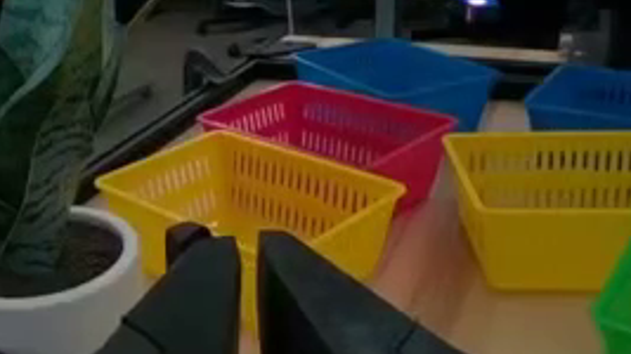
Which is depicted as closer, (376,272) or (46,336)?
(46,336)

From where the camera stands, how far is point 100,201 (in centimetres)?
53.9

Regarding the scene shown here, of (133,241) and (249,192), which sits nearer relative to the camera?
(133,241)

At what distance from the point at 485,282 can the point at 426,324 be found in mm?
56

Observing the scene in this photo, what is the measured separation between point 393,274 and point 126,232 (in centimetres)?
18.3

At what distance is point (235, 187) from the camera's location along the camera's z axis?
0.522 metres

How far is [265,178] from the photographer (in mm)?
506

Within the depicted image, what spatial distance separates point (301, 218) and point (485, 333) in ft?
0.447

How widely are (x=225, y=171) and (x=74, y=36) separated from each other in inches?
10.75

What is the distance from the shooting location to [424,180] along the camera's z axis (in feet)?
1.801

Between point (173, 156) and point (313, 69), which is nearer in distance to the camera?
point (173, 156)

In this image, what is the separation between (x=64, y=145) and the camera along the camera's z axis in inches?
10.79

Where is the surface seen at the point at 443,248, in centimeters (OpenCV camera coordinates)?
(7.6, 4.4, 49.3)

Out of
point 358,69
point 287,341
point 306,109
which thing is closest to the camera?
point 287,341

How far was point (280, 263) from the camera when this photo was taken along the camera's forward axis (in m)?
0.094

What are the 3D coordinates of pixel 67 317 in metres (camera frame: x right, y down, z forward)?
(-0.100, 0.057, 0.300)

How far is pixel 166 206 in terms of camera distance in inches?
19.62

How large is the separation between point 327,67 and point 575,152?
0.883ft

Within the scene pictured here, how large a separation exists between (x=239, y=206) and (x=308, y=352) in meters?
0.442

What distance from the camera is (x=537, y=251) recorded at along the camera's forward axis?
17.59 inches

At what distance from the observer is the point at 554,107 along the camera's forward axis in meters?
0.585

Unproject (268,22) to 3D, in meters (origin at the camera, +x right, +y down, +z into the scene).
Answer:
(-0.203, -0.647, 3.185)

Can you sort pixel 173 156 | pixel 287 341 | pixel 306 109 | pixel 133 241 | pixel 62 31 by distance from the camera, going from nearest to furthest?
1. pixel 287 341
2. pixel 62 31
3. pixel 133 241
4. pixel 173 156
5. pixel 306 109
